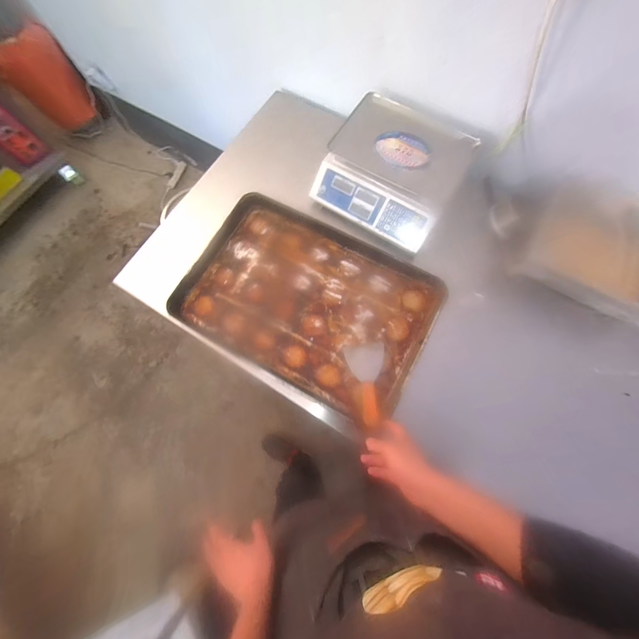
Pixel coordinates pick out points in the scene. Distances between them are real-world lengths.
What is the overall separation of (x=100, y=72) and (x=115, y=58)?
108 millimetres

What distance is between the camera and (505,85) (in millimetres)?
628

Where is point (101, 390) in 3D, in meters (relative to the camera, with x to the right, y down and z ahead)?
(-1.214, 0.397, 1.581)

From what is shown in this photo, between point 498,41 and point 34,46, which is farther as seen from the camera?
point 34,46

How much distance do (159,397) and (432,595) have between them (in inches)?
65.92

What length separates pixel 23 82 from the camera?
159.1cm

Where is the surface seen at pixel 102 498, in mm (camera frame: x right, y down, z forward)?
(-1079, 888, 1411)

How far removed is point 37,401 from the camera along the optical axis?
5.123 ft

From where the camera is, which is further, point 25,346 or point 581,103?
point 25,346

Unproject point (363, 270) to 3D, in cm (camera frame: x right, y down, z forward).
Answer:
(11.8, -13.1, 76.6)

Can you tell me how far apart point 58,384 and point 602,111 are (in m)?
2.41

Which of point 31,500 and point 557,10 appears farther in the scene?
point 31,500

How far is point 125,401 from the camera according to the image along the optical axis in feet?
5.16

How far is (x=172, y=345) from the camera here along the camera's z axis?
62.82 inches

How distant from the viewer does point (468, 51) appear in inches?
26.44

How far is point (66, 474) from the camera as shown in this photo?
4.745 ft

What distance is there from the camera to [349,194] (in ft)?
2.47

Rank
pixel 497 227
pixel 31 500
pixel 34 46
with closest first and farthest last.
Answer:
pixel 497 227, pixel 31 500, pixel 34 46

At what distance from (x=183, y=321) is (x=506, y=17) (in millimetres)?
969

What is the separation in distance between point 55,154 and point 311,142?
1.98 m

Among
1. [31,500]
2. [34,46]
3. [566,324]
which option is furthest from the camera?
[34,46]

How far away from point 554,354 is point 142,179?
7.895ft

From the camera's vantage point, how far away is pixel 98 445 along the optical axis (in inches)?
59.28
